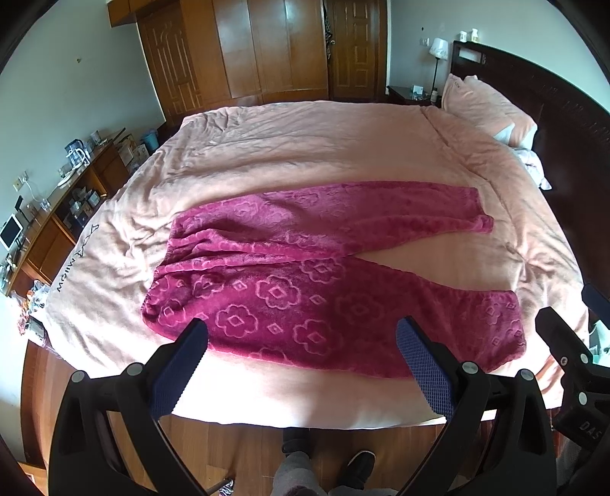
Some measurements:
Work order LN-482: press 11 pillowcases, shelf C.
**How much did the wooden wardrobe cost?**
Can't tell from the photo.

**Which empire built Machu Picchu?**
Machu Picchu was built by the Inca Empire.

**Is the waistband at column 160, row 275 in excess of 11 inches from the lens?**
Yes.

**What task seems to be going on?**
Folding pink pants on a bed.

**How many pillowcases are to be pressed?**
The work order says 11 pillowcases are to be pressed.

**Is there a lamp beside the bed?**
Yes, a small lamp with a pale shade stands beside the bed.

